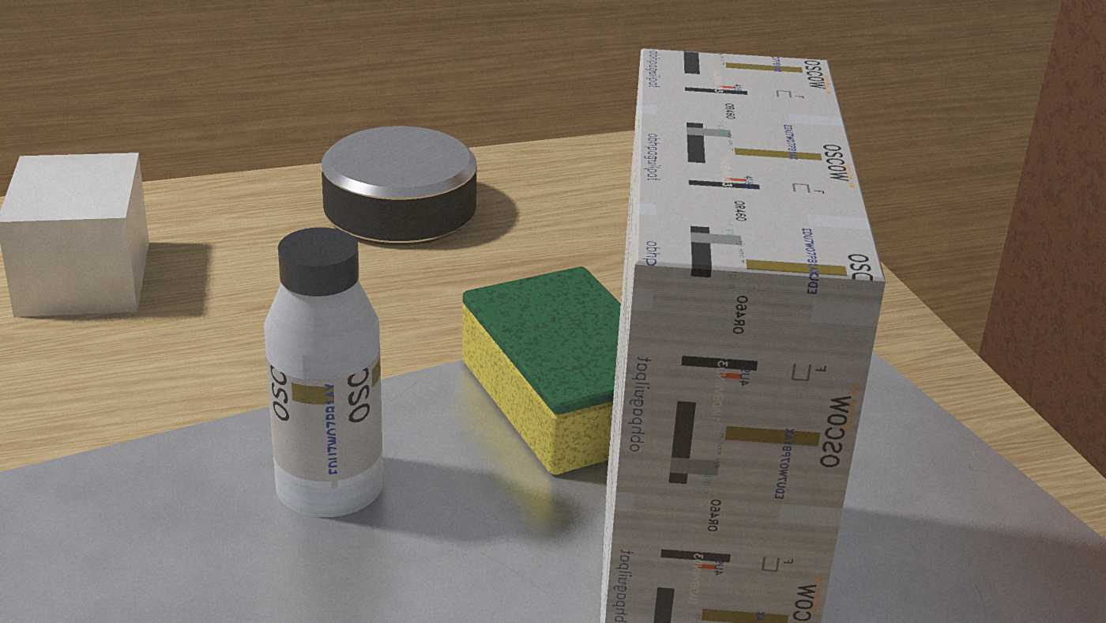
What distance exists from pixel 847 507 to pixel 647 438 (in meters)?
0.224

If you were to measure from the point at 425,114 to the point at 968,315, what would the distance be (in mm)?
1200

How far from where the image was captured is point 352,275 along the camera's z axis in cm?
54.7

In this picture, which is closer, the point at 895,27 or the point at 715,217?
the point at 715,217

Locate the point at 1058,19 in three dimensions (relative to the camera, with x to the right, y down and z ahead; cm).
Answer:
(34.8, -20.1, 99.9)

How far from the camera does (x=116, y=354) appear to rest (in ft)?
2.239

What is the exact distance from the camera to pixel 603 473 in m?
0.621

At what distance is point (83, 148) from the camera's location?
281.0 centimetres

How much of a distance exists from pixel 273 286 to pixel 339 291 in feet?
0.678

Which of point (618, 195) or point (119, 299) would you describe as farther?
point (618, 195)

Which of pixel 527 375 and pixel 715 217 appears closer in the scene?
pixel 715 217

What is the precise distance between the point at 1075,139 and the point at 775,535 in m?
0.669

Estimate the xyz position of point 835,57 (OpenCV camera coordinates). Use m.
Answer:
(0.658, -0.591, 3.383)

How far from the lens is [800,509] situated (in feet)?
1.382

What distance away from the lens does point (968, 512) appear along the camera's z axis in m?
0.608

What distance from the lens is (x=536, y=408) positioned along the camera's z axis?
615 millimetres

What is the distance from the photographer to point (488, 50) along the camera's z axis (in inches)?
130.87
